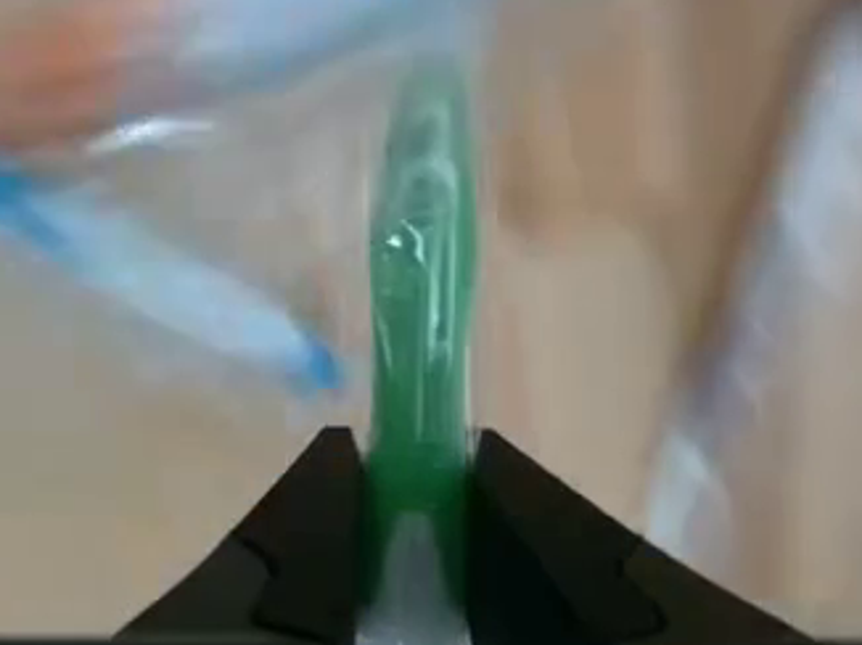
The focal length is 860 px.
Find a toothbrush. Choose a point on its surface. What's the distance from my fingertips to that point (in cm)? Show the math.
Where the fingertips would meet: pixel (408, 465), depth: about 10.9 cm
Toothbrush: pixel (178, 289), depth: about 16.5 cm
Forward = object depth - fingertip depth = 16.5 - 10.9 = 5.6 cm
Right of the fingertips: about -3.8 cm
Down from the fingertips: about -2.4 cm
Distance = sqrt(forward^2 + right^2 + down^2) = sqrt(5.6^2 + (-3.8)^2 + (-2.4)^2) = 7.2 cm
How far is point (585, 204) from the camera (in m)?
0.192
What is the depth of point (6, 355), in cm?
16.1
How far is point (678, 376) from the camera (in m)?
0.222
